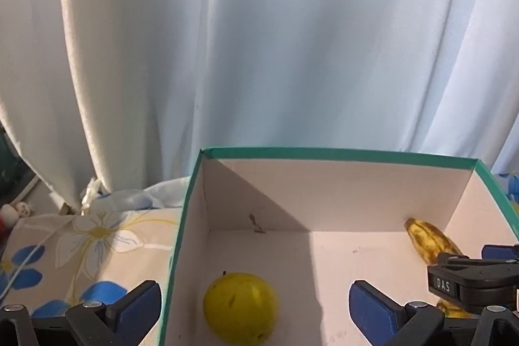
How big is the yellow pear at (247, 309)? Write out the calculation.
Real size ≈ 6.1 cm
Edge pixels: (202, 305), (278, 313)
Size in pixels = sqrt((278 - 202)^2 + (313 - 305)^2) = 76 px
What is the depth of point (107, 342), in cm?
7.6
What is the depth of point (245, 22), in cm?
35.2
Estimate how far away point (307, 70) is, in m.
0.412
